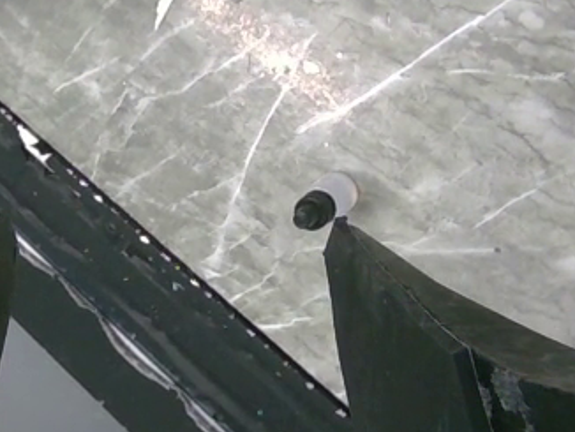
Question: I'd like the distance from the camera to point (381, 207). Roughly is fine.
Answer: Roughly 34 cm from the viewpoint.

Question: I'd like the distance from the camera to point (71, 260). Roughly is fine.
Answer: Roughly 42 cm from the viewpoint.

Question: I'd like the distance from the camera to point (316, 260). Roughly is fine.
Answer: Roughly 36 cm from the viewpoint.

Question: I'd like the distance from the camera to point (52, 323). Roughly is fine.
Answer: Roughly 44 cm from the viewpoint.

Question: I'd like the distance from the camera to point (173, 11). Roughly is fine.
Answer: Roughly 36 cm from the viewpoint.

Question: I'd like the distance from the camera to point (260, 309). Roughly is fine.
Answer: Roughly 38 cm from the viewpoint.

